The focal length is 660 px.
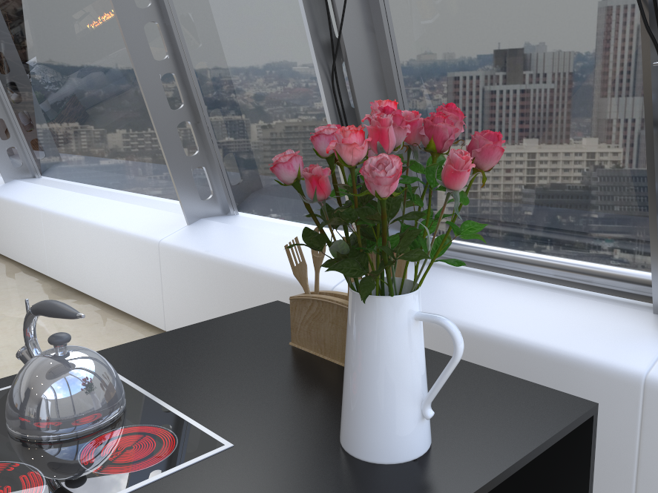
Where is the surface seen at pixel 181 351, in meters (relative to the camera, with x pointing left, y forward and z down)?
(0.36, 1.62, 0.26)

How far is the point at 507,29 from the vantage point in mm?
2338

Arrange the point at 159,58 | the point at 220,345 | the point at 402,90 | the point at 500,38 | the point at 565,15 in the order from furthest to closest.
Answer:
the point at 159,58, the point at 402,90, the point at 500,38, the point at 565,15, the point at 220,345

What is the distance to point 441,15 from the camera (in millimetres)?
2508

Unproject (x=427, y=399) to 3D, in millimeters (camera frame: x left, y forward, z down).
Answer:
(-164, 1094, 254)

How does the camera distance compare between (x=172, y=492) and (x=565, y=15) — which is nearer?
(x=172, y=492)

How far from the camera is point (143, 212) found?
15.1ft

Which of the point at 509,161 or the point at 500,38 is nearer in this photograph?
the point at 500,38

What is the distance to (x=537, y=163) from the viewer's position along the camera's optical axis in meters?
2.50

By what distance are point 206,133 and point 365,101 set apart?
158cm

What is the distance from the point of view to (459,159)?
3.07 ft

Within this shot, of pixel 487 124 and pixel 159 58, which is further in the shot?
pixel 159 58

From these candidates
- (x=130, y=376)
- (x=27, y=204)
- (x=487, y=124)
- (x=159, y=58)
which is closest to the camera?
(x=130, y=376)

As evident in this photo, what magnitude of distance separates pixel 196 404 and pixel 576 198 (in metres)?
1.70

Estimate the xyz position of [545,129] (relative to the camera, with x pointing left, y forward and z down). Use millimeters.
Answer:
(-796, 2408, -431)

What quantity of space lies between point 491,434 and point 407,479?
0.22 meters

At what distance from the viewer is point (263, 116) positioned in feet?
11.8

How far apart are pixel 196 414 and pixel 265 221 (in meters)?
2.79

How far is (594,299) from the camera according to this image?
7.73 ft

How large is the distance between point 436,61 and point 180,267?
200 cm

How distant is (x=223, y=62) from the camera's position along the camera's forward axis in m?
3.64

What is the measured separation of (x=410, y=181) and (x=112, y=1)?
10.3 ft

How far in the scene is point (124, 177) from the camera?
17.3 feet
